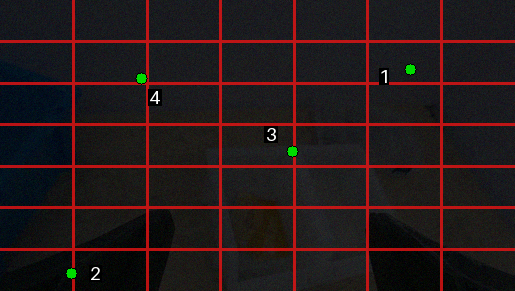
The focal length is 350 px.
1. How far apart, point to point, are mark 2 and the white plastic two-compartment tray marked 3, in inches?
16.0 inches
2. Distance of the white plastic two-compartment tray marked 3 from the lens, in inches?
18.8 inches
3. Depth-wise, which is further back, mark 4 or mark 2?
mark 4
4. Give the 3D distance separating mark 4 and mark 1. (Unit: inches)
19.7 inches
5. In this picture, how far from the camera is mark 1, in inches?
26.5 inches
